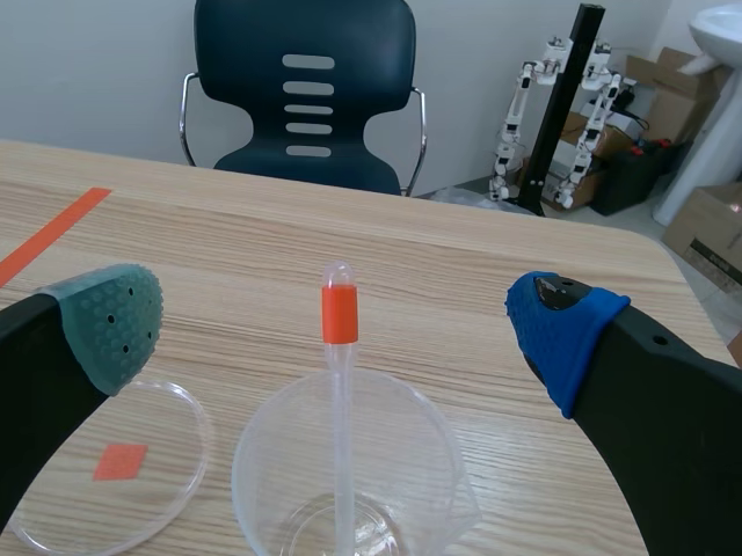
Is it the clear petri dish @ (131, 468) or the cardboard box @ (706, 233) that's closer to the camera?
clear petri dish
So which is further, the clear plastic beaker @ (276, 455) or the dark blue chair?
dark blue chair
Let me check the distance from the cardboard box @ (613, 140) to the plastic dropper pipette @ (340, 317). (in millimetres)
1867
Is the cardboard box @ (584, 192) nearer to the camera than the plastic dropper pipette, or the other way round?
plastic dropper pipette
